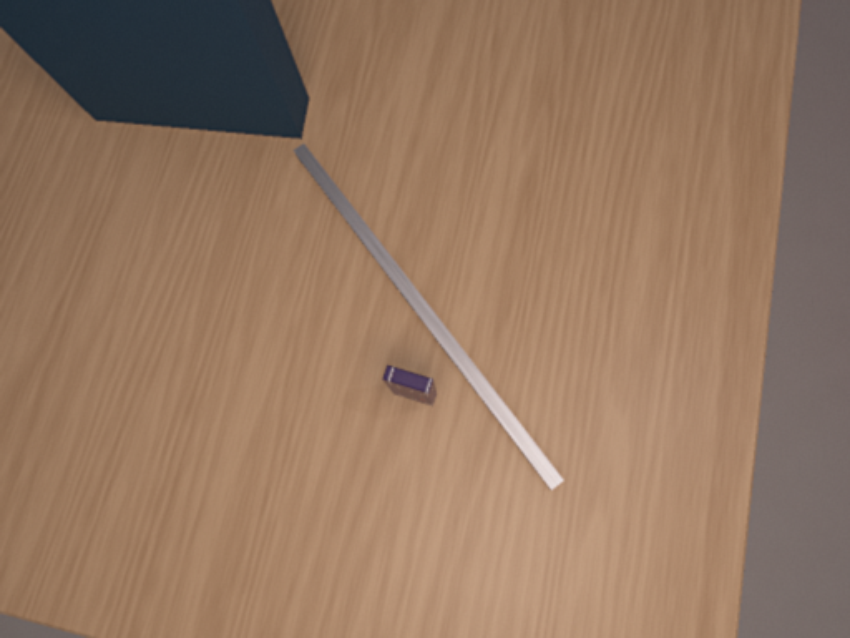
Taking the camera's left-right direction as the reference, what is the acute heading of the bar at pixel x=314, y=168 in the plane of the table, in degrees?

about 54°

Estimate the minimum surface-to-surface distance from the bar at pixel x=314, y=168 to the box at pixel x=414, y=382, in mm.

about 18 mm

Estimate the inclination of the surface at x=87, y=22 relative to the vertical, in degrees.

about 0°

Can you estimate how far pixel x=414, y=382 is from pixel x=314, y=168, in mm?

about 164 mm

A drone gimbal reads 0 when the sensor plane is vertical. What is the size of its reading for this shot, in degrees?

about 75°

